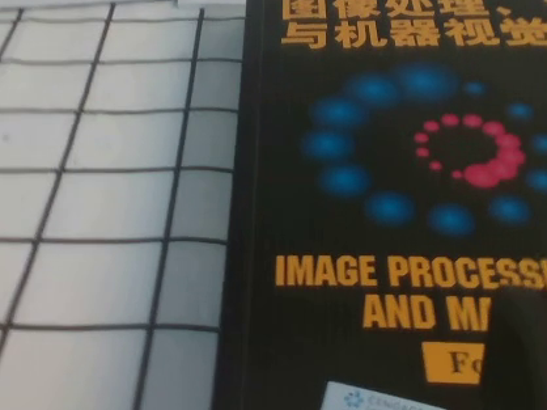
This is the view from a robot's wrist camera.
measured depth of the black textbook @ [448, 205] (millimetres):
270
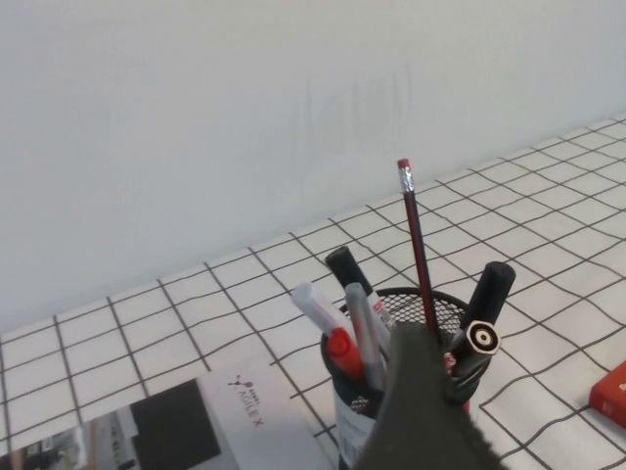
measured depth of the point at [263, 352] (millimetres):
453
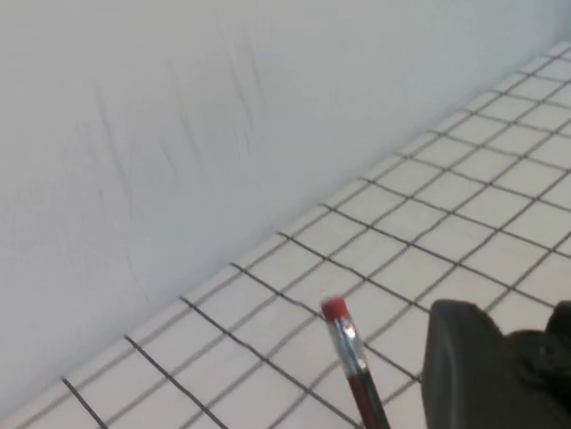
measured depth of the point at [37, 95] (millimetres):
343
